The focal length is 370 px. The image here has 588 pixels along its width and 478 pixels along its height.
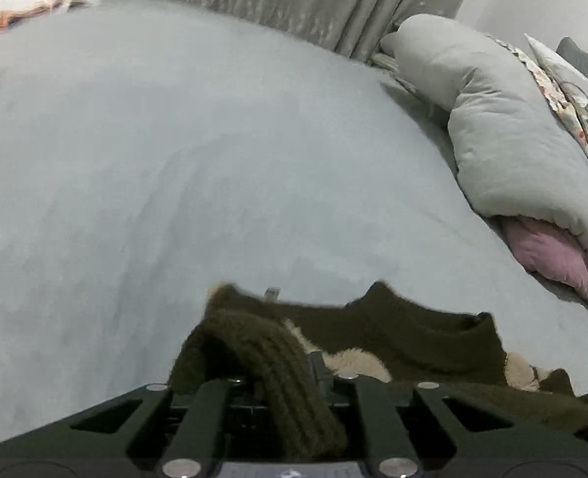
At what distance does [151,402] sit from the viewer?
0.271 feet

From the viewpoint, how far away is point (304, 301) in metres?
0.28

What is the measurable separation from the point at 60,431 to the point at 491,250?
1.852 feet

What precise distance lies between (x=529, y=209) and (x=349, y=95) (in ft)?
1.58

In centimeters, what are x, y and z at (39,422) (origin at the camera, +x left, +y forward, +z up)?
(13.2, 13.9, -9.1)

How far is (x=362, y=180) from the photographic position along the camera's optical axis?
484 mm

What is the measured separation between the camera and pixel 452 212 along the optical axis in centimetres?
53.8

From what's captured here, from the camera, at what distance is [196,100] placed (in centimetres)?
48.6

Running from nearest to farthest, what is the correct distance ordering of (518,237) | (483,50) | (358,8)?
(518,237) < (483,50) < (358,8)

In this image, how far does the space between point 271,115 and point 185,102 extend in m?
0.13

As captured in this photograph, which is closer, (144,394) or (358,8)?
(144,394)

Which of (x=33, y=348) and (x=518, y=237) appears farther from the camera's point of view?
(x=518, y=237)

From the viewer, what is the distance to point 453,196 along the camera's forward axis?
592 mm

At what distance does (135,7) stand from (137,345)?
1.12m

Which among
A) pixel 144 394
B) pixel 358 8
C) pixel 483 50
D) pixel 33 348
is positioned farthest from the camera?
pixel 358 8

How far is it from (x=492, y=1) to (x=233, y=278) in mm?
2608

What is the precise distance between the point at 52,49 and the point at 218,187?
490 millimetres

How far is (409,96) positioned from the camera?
1.16 meters

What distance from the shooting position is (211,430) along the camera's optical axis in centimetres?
7.1

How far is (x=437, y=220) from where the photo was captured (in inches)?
19.43

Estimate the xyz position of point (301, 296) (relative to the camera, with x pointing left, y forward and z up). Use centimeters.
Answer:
(-0.6, 28.3, -4.4)

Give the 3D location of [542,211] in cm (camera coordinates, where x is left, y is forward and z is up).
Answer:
(-39.7, 49.5, 5.3)

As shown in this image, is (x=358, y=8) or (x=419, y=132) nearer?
(x=419, y=132)
